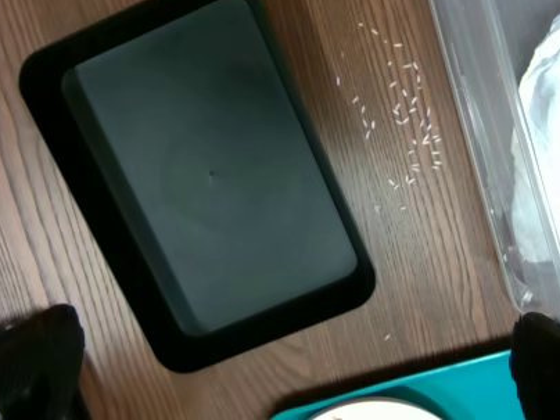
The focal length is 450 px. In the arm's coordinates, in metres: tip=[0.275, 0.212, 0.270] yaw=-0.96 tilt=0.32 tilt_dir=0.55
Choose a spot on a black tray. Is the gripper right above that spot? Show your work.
Black tray: pixel (247, 279)
Spot straight below the gripper: (292, 168)
Offset right in the picture ≈ -0.038 m
Offset up in the picture ≈ -0.097 m
Picture right, in the arm's axes = (cos(yaw), sin(yaw)) = (cos(-0.96), sin(-0.96)) = (0.574, -0.819)
Picture up, in the arm's axes = (-sin(yaw), cos(yaw)) = (0.819, 0.574)
Move = offset right × picture right + offset up × picture up = -0.038 × (0.574, -0.819) + (-0.097) × (0.819, 0.574) = (-0.101, -0.025) m
Goal = tip + move = (0.275, 0.212) + (-0.101, -0.025) = (0.174, 0.187) m
Distance to move = √((-0.101)² + (-0.025)²) = 0.104 m
Lined up (within 0.02 m)? 0.104 ≥ 0.02, so no
